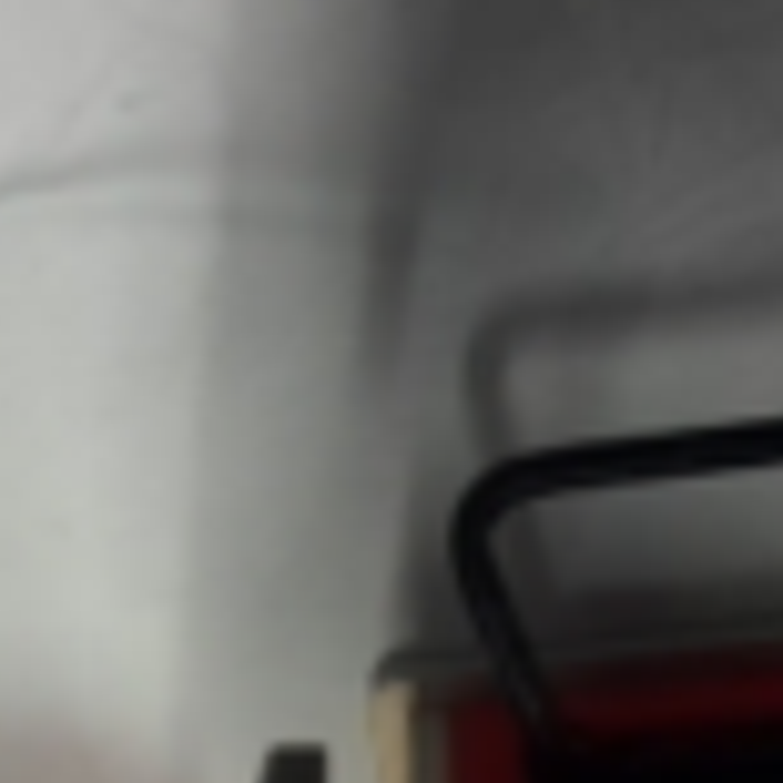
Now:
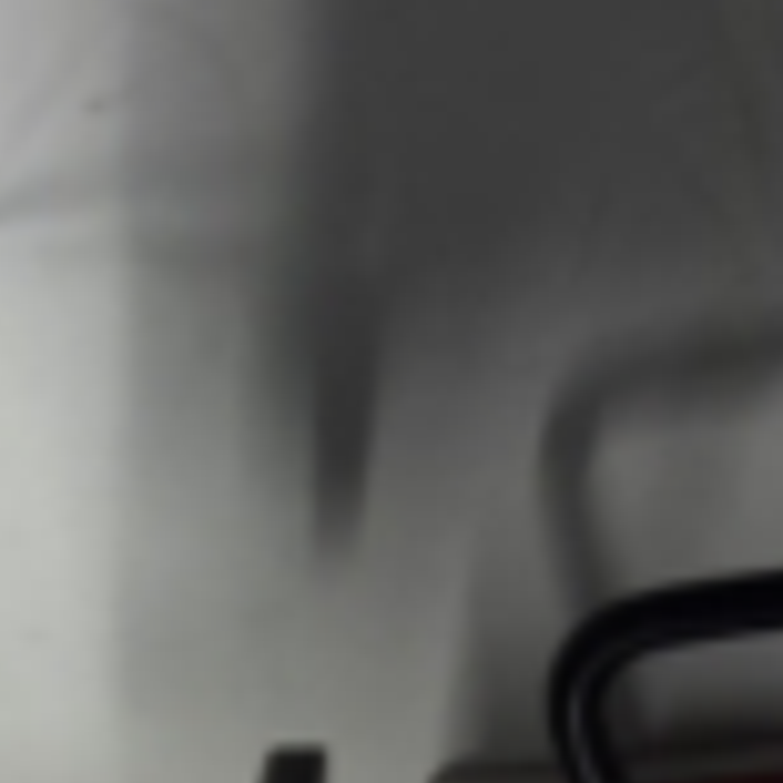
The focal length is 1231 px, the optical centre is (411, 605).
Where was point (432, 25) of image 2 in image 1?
[373, 46]
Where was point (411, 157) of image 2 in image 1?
[358, 144]
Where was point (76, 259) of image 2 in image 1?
[105, 219]
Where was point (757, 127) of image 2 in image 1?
[617, 124]
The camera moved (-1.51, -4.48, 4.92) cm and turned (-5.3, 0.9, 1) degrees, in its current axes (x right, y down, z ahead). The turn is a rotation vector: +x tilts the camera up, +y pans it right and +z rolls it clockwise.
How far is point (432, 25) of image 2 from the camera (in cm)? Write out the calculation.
In image 1: (373, 46)
Lens distortion: small
Corrected for the turn = (373, 46) rotated by (5.3, -0.9, -1) degrees = (340, -97)
Shift in y = -97 - 25 = -122 px
Pixels from centre = -97 - 605 = -702 px
Depth = (focal length · move down - pixels from centre · move ahead) / shift = (1231 · (-4.48) - (-702) · 4.92) / (-122) = (-5514.88 - (-3453.84)) / (-122) = -2061.04 / (-122) = 16.9 cm
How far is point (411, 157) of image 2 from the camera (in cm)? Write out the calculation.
In image 1: (358, 144)
Lens distortion: small
Corrected for the turn = (358, 144) rotated by (5.3, -0.9, -1) degrees = (327, 10)
Shift in y = 10 - 157 = -147 px
Pixels from centre = 10 - 605 = -595 px
Depth = (focal length · move down - pixels from centre · move ahead) / shift = (1231 · (-4.48) - (-595) · 4.92) / (-147) = (-5514.88 - (-2927.4)) / (-147) = -2587.48 / (-147) = 17.6 cm
